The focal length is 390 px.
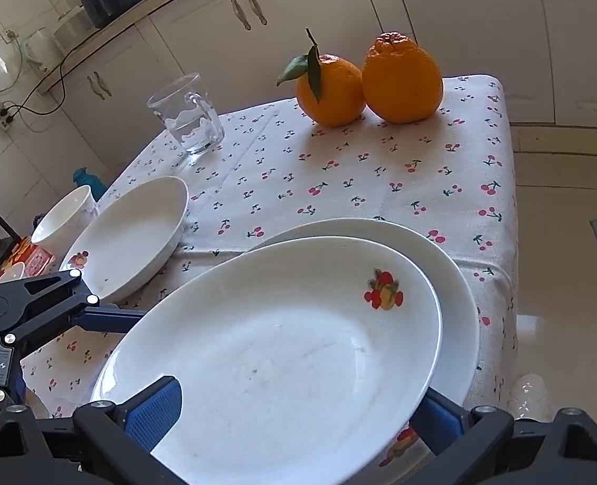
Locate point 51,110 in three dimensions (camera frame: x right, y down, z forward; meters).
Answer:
(-1.231, -0.714, 1.631)

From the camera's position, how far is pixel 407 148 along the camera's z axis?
1.133ft

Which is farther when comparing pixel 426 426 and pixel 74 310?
pixel 74 310

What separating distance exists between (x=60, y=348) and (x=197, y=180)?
248 millimetres

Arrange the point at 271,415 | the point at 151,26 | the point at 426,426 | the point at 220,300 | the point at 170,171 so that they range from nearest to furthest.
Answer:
1. the point at 426,426
2. the point at 271,415
3. the point at 220,300
4. the point at 170,171
5. the point at 151,26

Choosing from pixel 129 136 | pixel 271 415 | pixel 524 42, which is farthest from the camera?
pixel 129 136

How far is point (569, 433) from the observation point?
69 millimetres

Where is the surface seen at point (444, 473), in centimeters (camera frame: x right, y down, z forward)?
(2.7, 4.1, 5.9)

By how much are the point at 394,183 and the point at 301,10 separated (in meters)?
0.966

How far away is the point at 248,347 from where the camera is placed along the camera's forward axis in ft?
0.624

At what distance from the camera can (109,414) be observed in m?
0.087

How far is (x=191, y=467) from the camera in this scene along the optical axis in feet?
0.468

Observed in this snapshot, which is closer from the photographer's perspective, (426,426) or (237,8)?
(426,426)

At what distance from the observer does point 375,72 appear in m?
0.344

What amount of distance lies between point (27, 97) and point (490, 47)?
6.342 feet

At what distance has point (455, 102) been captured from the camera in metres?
0.374

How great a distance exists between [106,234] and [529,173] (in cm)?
108.7

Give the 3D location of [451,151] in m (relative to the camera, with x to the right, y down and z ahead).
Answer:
(0.132, -0.082, 0.319)

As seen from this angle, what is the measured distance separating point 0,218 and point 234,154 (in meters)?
1.279

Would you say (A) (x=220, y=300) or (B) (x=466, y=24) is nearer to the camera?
(A) (x=220, y=300)

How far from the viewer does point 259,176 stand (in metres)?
0.406

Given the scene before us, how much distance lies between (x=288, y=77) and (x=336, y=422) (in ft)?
1.062

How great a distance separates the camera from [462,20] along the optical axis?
0.873 m
